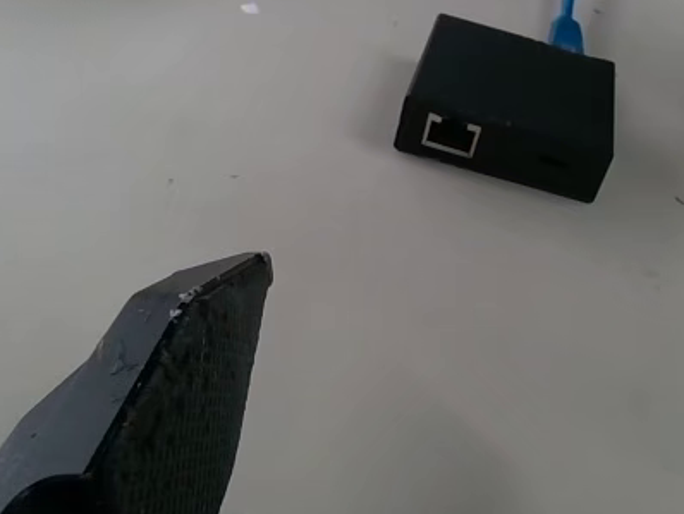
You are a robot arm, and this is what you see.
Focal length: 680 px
From the image, the width of the small black box is estimated at 5.3 cm.
The free port sits 17.5 cm from the camera.
The depth of the small black box is 17.4 cm.
